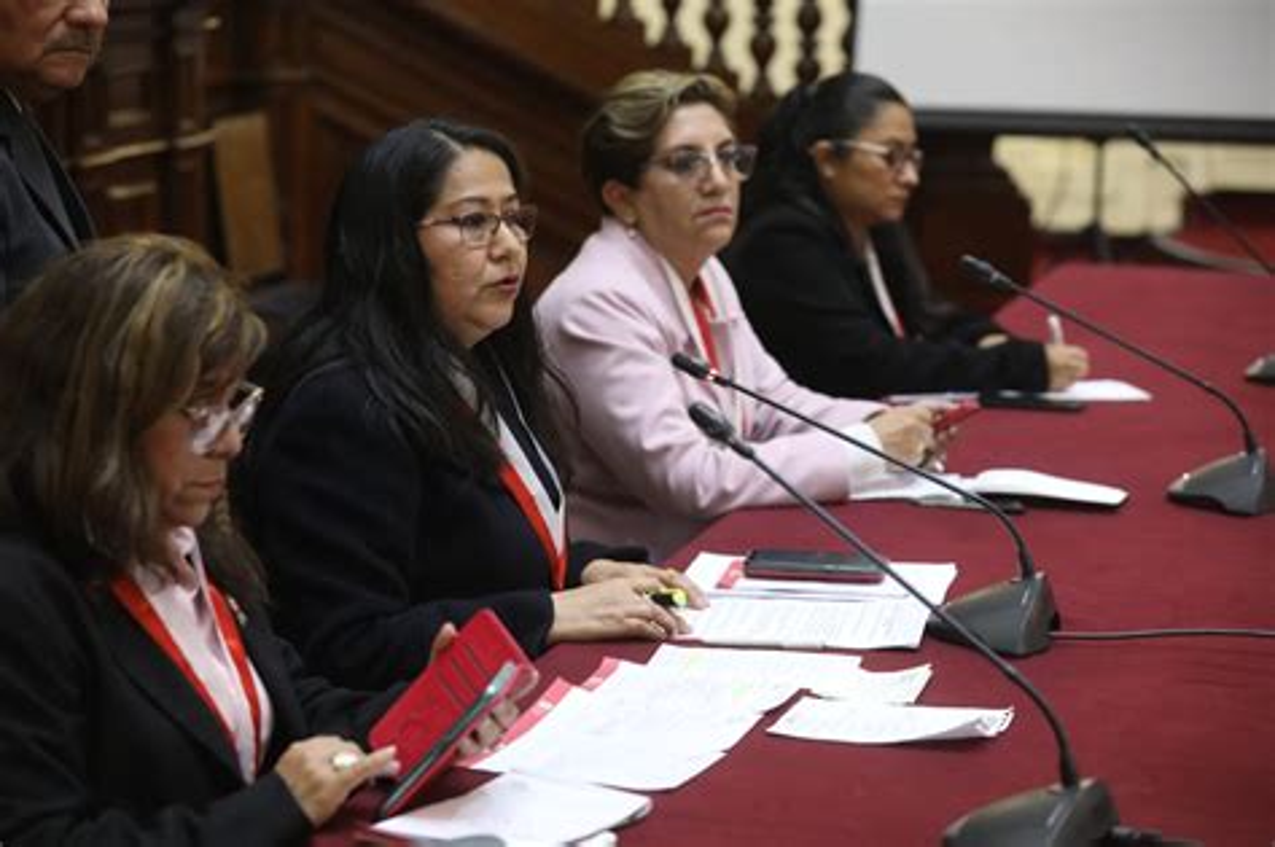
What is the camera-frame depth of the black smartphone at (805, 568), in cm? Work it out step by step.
Edges: (744, 562), (879, 568)
Physical span across the line of sight: about 19.1 cm
Span in the image = sqrt((879 - 744)^2 + (568 - 562)^2) = 135 px
Focal length: about 2350 px
Depth = focal length * physical span / span in the image = 2350 * 19.1 / 135 = 332.5 cm
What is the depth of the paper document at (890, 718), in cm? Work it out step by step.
Edges: (778, 718), (1006, 729)
Physical span across the line of sight: about 25.7 cm
Span in the image = sqrt((1006 - 778)^2 + (729 - 718)^2) = 228 px
Depth = focal length * physical span / span in the image = 2350 * 25.7 / 228 = 264.9 cm
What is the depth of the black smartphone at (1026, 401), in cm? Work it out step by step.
Edges: (979, 398), (1085, 404)
Physical span across the line of sight: about 21.2 cm
Span in the image = sqrt((1085 - 979)^2 + (404 - 398)^2) = 106 px
Depth = focal length * physical span / span in the image = 2350 * 21.2 / 106 = 470.0 cm
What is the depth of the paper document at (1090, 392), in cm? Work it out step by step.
Edges: (1041, 395), (1151, 395)
Physical span across the line of sight: about 22.2 cm
Span in the image = 1151 - 1041 = 110 px
Depth = focal length * physical span / span in the image = 2350 * 22.2 / 110 = 474.3 cm
